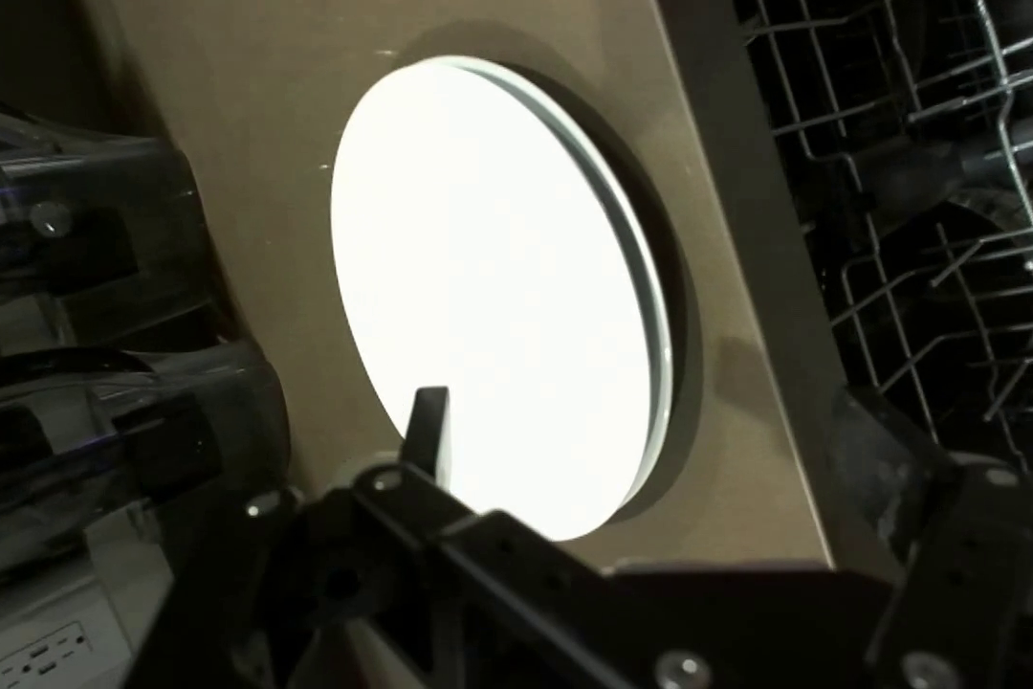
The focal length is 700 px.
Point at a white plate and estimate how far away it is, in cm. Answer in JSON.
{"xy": [486, 276], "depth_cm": 28.4}
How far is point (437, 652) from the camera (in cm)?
9.9
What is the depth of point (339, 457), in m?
0.536
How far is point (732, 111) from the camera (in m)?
0.221
